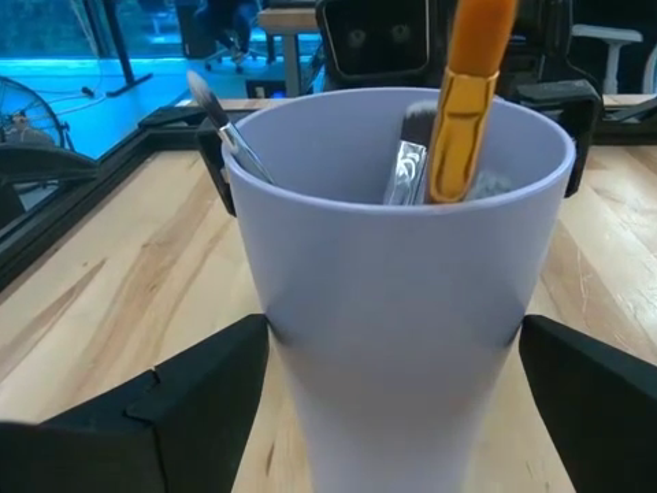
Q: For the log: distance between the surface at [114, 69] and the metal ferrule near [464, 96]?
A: Measured in 3D, the distance from the surface at [114, 69] to the metal ferrule near [464, 96] is 472.5 cm.
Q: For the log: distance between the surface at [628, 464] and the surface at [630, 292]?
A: Measured in 3D, the distance from the surface at [628, 464] to the surface at [630, 292] is 21.4 cm.
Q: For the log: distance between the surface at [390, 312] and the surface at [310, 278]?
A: Measured in 3D, the distance from the surface at [390, 312] to the surface at [310, 278] is 1.7 cm.
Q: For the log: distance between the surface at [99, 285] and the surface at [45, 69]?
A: Measured in 3D, the distance from the surface at [99, 285] to the surface at [45, 69] is 485.8 cm.
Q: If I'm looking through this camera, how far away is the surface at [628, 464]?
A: From the lens, the surface at [628, 464] is about 6.8 cm away.
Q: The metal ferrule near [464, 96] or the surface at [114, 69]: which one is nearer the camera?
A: When the metal ferrule near [464, 96] and the surface at [114, 69] are compared by distance to the camera, the closer is the metal ferrule near [464, 96].
